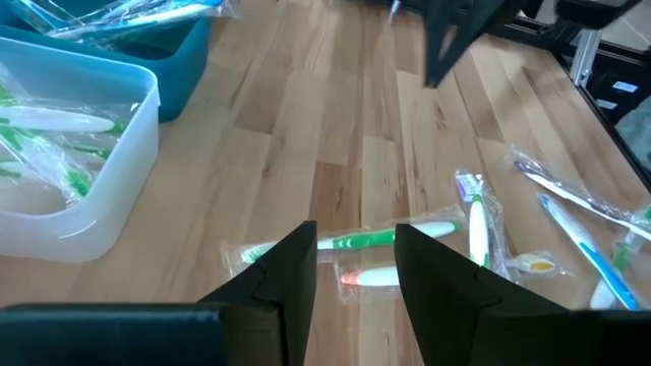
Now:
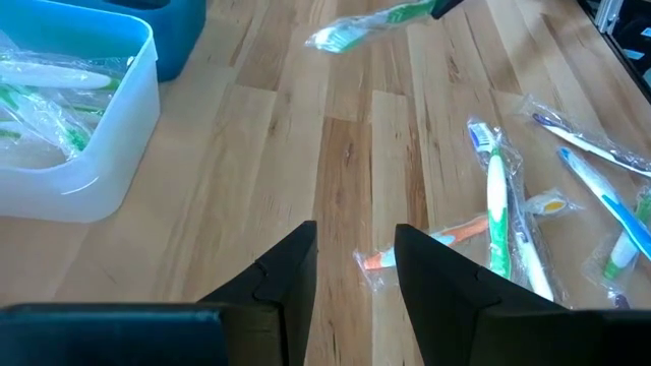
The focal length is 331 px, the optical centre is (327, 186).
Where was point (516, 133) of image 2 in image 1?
[499, 182]
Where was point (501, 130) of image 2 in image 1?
[484, 178]
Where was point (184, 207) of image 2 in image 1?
[177, 249]
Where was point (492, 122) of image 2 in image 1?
[477, 169]
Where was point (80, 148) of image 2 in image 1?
[81, 192]
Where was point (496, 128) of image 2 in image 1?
[479, 175]
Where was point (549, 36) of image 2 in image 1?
[529, 87]
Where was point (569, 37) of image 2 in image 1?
[546, 88]
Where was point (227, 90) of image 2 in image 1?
[224, 133]
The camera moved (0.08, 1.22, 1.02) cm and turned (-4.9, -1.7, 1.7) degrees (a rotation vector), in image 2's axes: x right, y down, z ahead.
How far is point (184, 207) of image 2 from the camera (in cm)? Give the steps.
Same point in image 1: (177, 249)
Lens distortion: small
Without the rotation = (177, 249) rotated by (4.9, 1.7, -1.7) degrees = (192, 224)
Parallax in y = 224 − 207 = 17 px
Pixels from centre = 224 − 186 = 38 px
Depth = (focal length × move down − pixels from centre × move ahead) / parallax = (331 × 1.22 − 38 × 1.02) / 17 = (403.82 − 38.76) / 17 = 365.06 / 17 = 21.5 cm
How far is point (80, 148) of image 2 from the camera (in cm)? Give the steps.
Same point in image 1: (81, 192)
Lens distortion: small
Without the rotation = (81, 192) rotated by (4.9, 1.7, -1.7) degrees = (96, 171)
Parallax in y = 171 − 148 = 23 px
Pixels from centre = 171 − 186 = -15 px
Depth = (focal length × move down − pixels from centre × move ahead) / parallax = (331 × 1.22 − (-15) × 1.02) / 23 = (403.82 − (-15.3)) / 23 = 419.12 / 23 = 18.2 cm
